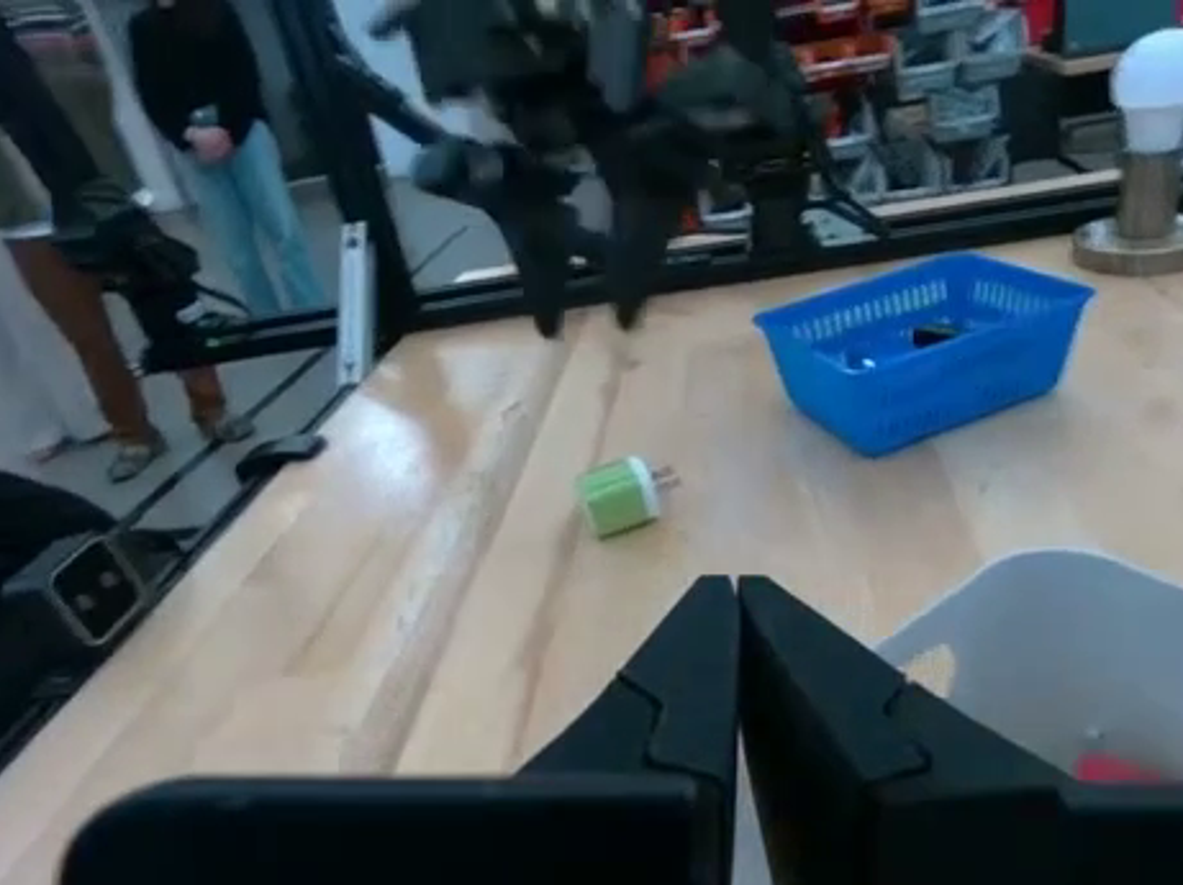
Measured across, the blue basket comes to 16.7 centimetres.
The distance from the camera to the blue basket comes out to 41.3 centimetres.
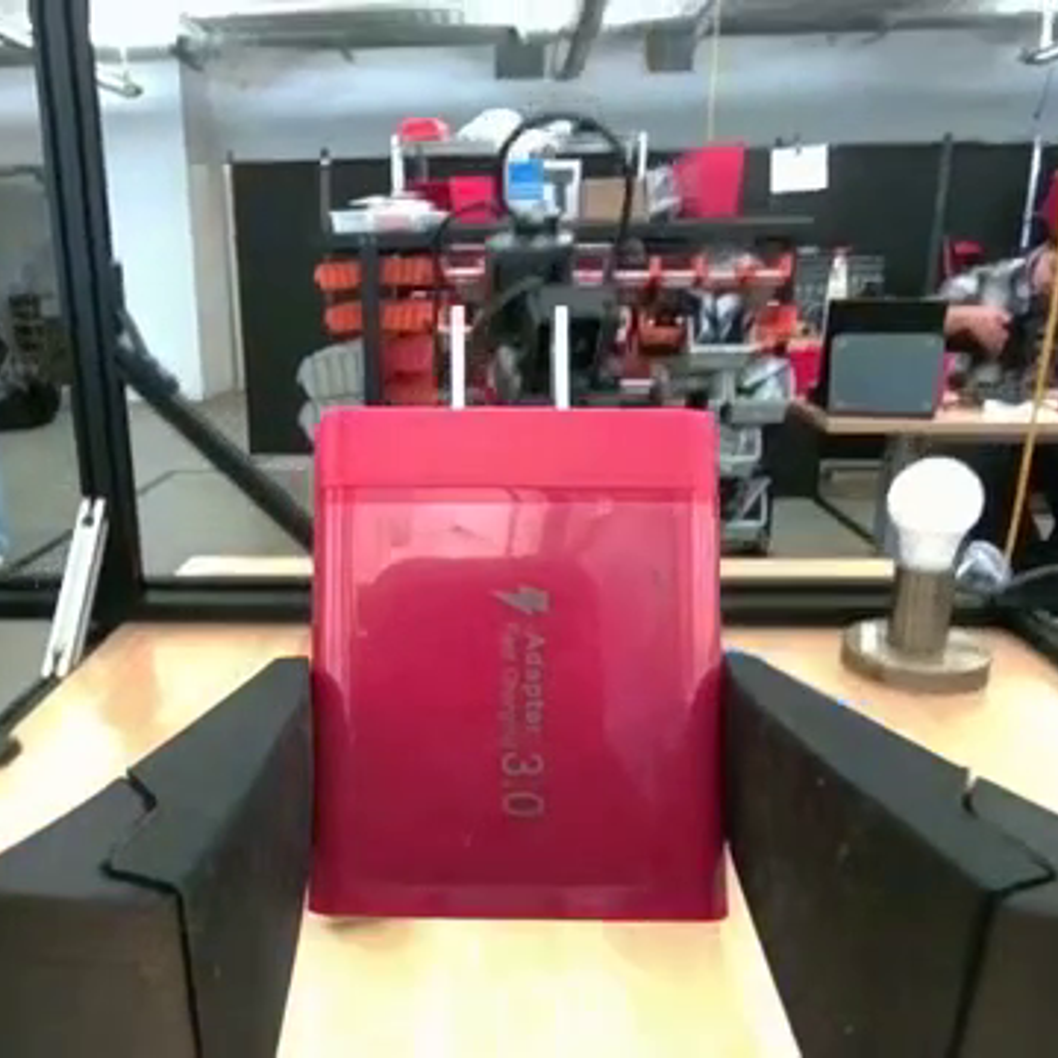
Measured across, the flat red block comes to 4.2 centimetres.
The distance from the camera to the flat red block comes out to 9.7 centimetres.
